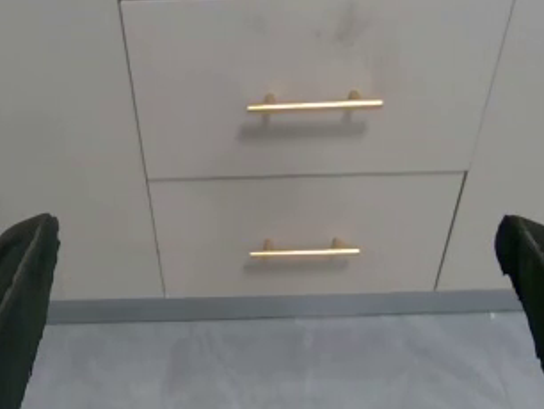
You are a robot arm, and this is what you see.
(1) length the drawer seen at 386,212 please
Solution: approx. 15.4 in
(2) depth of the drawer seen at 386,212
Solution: approx. 30.3 in
